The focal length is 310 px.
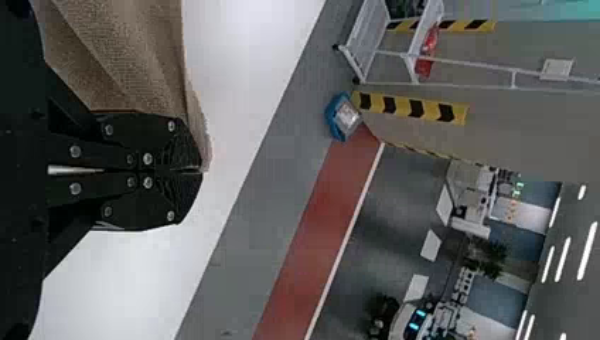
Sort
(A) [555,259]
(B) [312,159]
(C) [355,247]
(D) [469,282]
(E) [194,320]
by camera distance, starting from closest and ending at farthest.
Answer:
(E) [194,320] → (B) [312,159] → (C) [355,247] → (A) [555,259] → (D) [469,282]

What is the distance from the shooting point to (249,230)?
175.9 centimetres

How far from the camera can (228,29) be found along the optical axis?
1.308ft

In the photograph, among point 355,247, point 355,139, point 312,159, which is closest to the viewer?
point 312,159

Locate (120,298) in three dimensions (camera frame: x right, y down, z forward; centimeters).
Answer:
(-22.5, 15.9, 37.3)

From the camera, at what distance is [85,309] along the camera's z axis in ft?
1.12

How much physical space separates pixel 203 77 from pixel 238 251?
1.48 m

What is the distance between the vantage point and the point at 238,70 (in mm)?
427

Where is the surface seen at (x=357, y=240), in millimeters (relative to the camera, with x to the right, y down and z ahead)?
(541, 733, 3150)

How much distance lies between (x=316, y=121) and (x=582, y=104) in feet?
4.69

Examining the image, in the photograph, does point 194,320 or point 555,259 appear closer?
point 194,320

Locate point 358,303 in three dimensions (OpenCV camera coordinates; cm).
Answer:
(64.9, 161.9, 366.8)

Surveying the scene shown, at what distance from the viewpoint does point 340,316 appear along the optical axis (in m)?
3.27

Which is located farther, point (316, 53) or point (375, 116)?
point (375, 116)

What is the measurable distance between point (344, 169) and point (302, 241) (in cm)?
68.2

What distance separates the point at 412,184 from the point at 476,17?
8.401ft

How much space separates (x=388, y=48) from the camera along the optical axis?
225.4 centimetres

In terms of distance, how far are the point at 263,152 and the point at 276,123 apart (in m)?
0.18

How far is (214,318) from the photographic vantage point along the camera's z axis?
169.8cm

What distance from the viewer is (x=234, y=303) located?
1811 mm

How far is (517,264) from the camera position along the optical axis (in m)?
11.15

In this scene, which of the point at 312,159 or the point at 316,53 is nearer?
the point at 316,53

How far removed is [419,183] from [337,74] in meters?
3.01
